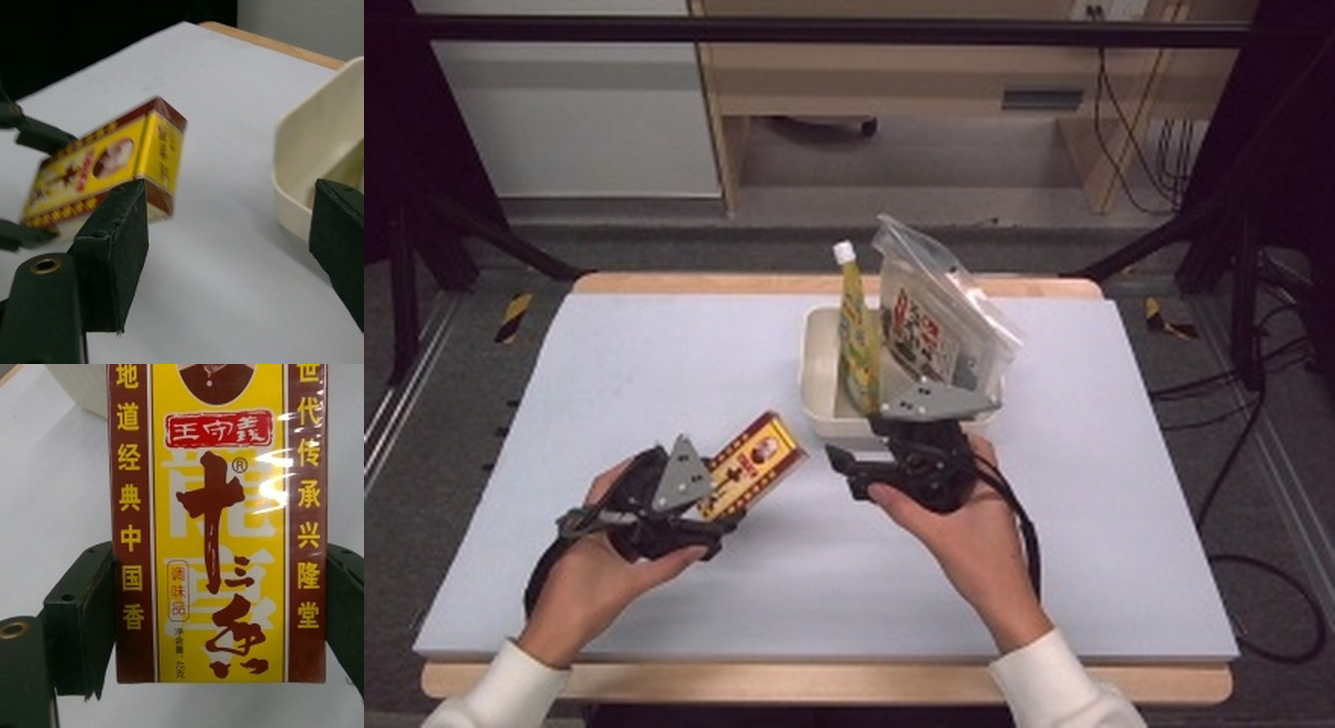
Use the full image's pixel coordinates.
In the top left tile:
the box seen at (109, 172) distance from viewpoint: 6.5 inches
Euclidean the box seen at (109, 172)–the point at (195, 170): 6.6 inches
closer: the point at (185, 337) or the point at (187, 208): the point at (185, 337)
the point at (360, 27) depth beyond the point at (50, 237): 41.6 inches
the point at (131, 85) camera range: 17.7 inches
